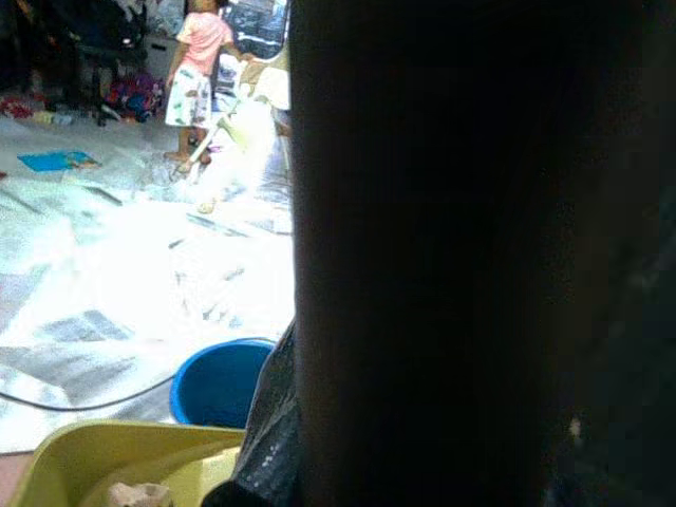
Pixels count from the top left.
Input: At which pixel can you see the dark pole, and how far away, in millimetres?
Output: (424, 255), 58 mm
